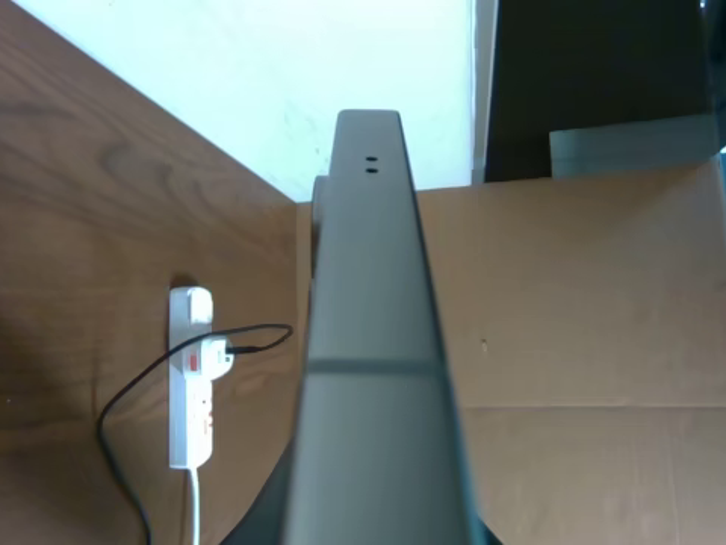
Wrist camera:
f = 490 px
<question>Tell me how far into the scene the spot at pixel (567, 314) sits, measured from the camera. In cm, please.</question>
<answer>84.5 cm</answer>
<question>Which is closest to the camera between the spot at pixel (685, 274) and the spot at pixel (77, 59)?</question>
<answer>the spot at pixel (77, 59)</answer>
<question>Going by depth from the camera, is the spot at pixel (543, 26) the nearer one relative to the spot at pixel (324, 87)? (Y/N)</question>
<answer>N</answer>
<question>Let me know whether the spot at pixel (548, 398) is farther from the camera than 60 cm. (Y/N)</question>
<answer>Y</answer>
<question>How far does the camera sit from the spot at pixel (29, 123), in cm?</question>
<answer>38.8 cm</answer>
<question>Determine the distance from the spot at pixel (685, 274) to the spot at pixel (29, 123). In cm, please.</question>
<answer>90.4 cm</answer>
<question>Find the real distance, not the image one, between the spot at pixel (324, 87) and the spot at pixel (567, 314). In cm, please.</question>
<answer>56.9 cm</answer>
